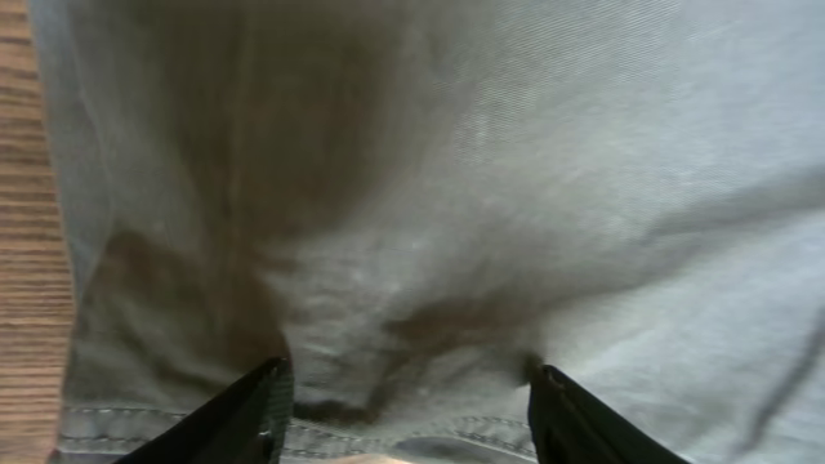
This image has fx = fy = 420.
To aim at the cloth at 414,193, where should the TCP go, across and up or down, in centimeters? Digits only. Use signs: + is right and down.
(0.1, -3.9)
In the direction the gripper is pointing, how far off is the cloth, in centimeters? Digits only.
1.6
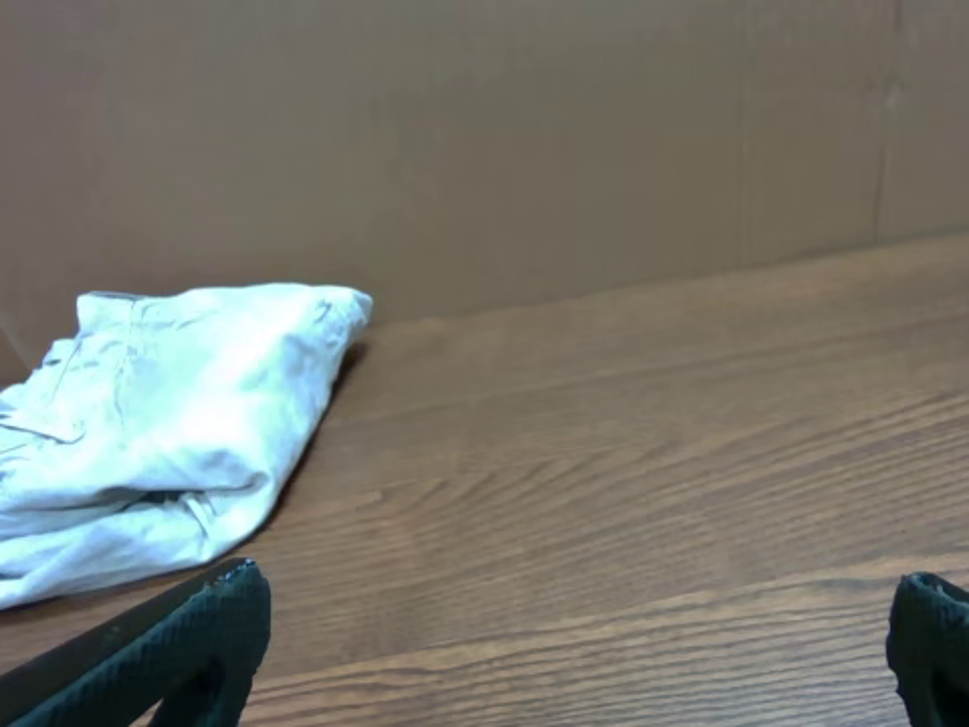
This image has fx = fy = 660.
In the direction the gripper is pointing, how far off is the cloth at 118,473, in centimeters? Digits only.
22.0
